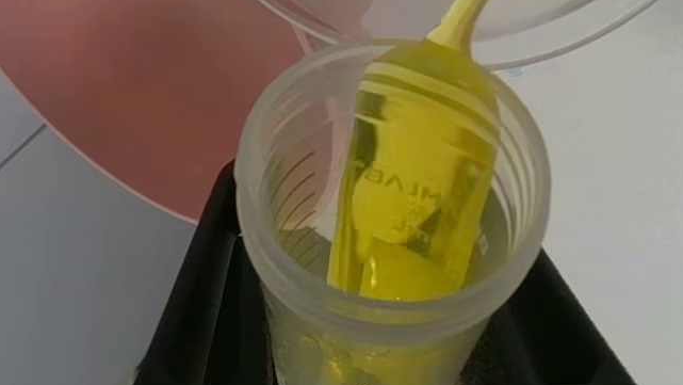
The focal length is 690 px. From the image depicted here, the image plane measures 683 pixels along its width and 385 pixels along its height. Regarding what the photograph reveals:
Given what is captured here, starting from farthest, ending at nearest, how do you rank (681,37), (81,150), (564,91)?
(81,150) > (564,91) > (681,37)

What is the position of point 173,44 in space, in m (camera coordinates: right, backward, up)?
(-0.067, -0.268, 0.058)

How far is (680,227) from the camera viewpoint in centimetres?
24.8

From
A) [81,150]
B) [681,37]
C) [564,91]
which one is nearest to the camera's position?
[681,37]

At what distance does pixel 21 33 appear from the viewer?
242mm

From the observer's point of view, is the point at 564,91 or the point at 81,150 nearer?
the point at 564,91

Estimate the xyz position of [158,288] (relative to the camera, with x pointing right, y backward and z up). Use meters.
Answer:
(-0.186, -0.685, -0.097)

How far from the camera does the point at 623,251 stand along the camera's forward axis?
0.271 metres

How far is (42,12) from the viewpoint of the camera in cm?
24.4

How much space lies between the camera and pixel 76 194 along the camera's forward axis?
46.8cm

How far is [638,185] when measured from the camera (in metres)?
0.244

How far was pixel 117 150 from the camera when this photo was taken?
260 mm

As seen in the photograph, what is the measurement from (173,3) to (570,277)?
19.9 cm

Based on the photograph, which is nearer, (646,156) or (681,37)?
(681,37)

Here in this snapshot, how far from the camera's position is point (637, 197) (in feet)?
0.816

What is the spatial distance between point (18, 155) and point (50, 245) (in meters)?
0.096

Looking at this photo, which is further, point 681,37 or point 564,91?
point 564,91

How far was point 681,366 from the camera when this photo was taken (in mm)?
304

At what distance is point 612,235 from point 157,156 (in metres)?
0.176

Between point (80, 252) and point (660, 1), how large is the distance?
43.5 cm

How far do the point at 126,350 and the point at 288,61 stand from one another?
50.9 cm

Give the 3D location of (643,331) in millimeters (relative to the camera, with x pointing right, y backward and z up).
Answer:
(127, -299, -59)

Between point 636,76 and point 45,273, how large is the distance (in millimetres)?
409
